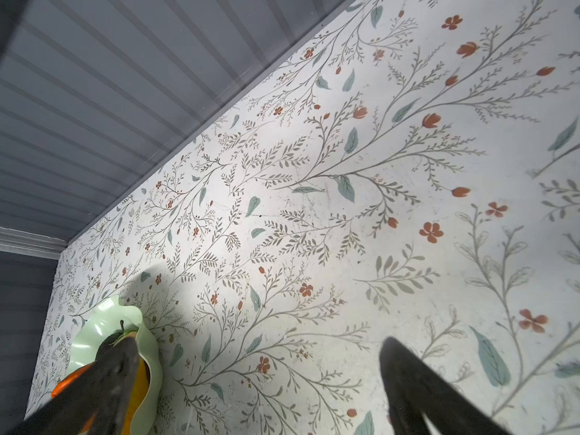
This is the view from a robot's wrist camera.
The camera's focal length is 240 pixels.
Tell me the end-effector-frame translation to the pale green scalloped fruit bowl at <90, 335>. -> 275 millimeters left, 264 millimeters down, 214 millimeters forward.
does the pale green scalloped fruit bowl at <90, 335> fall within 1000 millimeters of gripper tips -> Yes.
